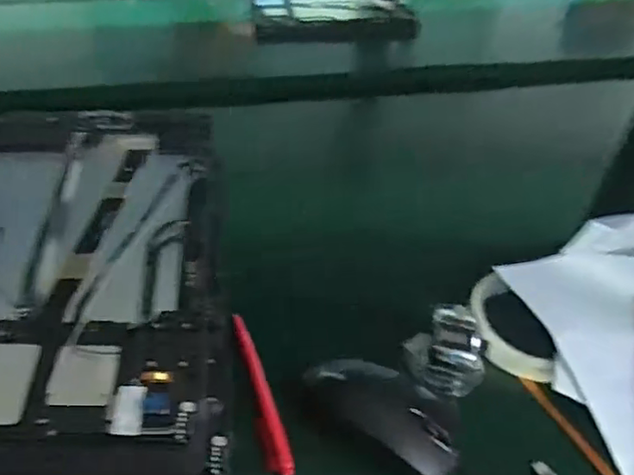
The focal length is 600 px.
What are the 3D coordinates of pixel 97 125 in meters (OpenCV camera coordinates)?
(-0.152, -0.077, 0.395)

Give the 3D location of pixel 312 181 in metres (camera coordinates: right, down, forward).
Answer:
(-0.011, -0.090, 0.969)

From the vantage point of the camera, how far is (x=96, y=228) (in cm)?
32.8

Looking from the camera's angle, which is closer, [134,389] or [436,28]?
[134,389]

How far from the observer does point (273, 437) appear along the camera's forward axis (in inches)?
16.28

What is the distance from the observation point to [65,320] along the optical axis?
0.281m

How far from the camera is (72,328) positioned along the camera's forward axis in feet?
0.907

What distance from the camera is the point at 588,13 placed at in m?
1.632

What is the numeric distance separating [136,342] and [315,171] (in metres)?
0.709

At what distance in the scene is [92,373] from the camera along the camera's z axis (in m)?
0.262

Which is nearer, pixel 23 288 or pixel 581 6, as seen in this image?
pixel 23 288

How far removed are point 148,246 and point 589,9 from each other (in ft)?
5.344

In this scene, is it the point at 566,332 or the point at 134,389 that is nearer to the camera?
the point at 134,389

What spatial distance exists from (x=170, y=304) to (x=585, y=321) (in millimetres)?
337

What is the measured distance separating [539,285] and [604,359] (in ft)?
0.216

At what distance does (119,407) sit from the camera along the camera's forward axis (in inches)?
9.90

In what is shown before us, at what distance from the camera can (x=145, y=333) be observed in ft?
0.924

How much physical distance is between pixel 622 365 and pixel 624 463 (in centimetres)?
7.5

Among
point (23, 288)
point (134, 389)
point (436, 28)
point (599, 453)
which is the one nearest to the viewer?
point (134, 389)

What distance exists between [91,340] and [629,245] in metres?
0.427

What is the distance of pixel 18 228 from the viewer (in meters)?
0.318

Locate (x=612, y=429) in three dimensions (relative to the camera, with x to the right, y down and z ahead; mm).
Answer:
(195, 129, 452)

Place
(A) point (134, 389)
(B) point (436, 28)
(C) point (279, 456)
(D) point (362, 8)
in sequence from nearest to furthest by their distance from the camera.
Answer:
(A) point (134, 389) < (C) point (279, 456) < (D) point (362, 8) < (B) point (436, 28)
